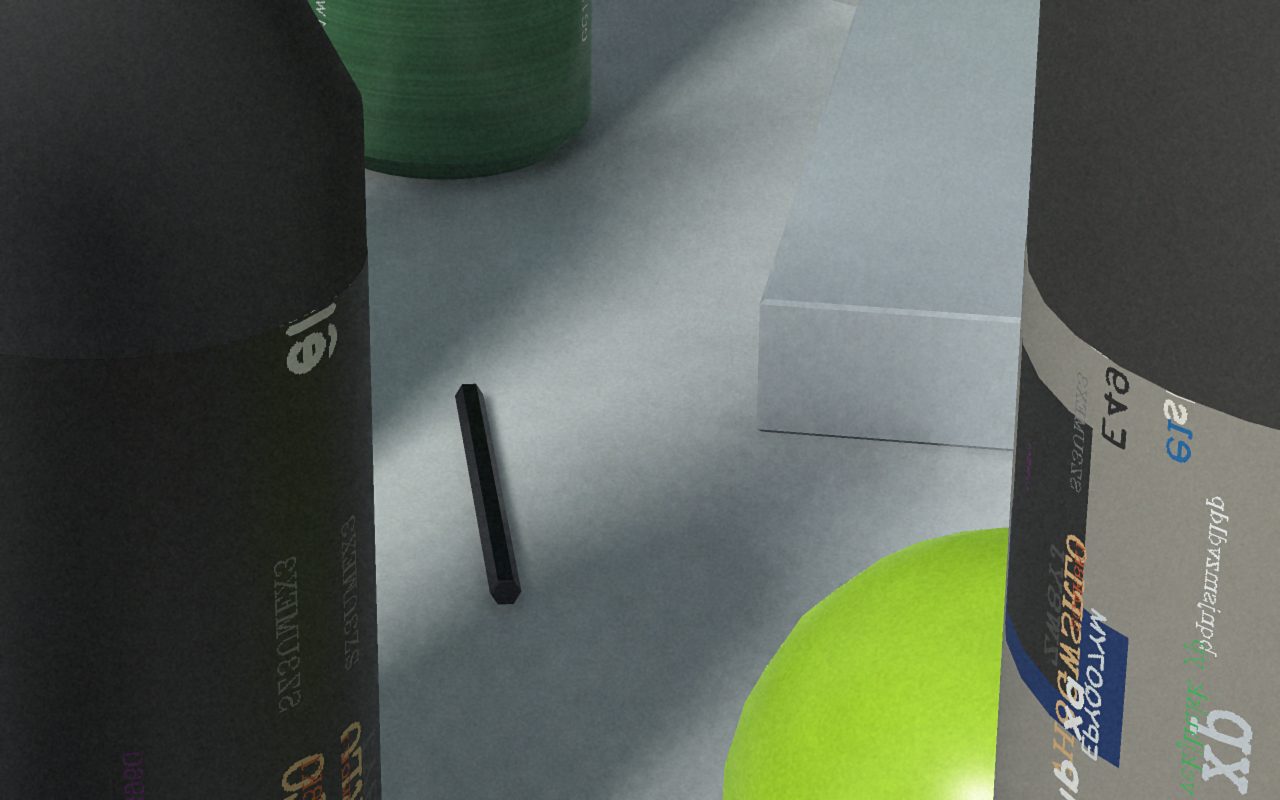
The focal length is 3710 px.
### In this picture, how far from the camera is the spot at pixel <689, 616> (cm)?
62

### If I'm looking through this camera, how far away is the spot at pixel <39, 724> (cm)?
46

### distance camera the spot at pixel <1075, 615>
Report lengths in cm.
36

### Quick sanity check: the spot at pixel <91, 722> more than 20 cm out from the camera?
yes

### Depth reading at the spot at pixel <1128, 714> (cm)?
36

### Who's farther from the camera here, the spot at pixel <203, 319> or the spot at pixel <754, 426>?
spot at pixel <754, 426>

